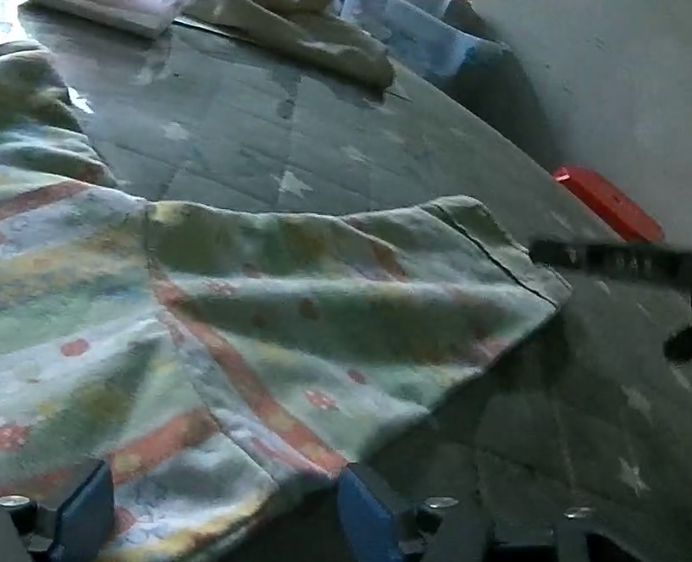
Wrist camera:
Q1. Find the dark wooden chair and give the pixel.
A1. Not in the image.

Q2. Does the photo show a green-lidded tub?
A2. No.

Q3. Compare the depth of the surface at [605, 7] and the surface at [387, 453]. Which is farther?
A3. The surface at [605, 7].

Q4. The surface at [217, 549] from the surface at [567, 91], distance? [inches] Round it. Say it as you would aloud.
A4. Sixty-eight inches.

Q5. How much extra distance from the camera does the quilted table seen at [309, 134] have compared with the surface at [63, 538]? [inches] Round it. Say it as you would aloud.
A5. Thirteen inches.

